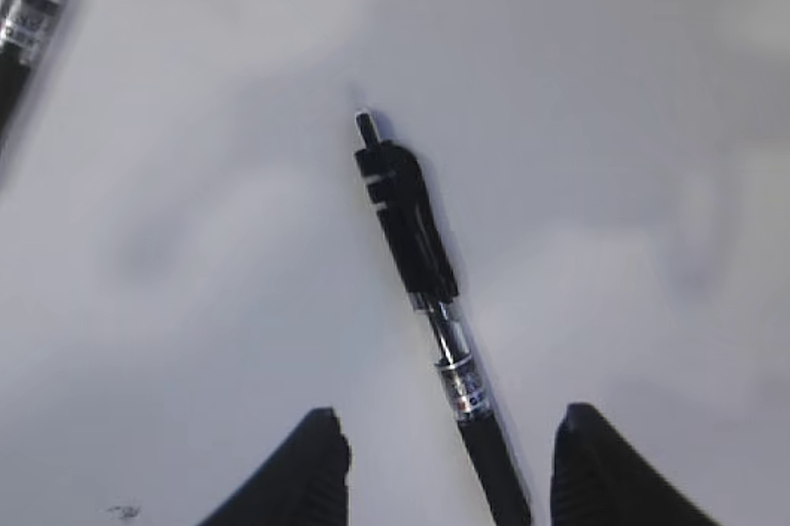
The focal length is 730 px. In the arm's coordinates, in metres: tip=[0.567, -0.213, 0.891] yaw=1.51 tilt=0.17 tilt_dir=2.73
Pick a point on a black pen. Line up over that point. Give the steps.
Black pen: at (388, 167)
Where the gripper would land: (421, 280)
Gap right in the image ≈ -0.009 m
Gap up in the image ≈ 0.032 m
Image right, in the arm's axes = (cos(yaw), sin(yaw)) = (cos(1.51), sin(1.51)) = (0.061, 0.998)
Image up, in the arm's axes = (-sin(yaw), cos(yaw)) = (-0.998, 0.061)
Move = gap right * image right + gap up * image up = -0.009 * (0.061, 0.998) + 0.032 * (-0.998, 0.061) = (-0.032, -0.007) m
New position = tip + move = (0.567, -0.213) + (-0.032, -0.007) = (0.535, -0.220) m
Distance to move = sqrt((-0.032)^2 + (-0.007)^2) = 0.033 m
Already lined up (within 0.02 m)? 0.033 >= 0.02, so no
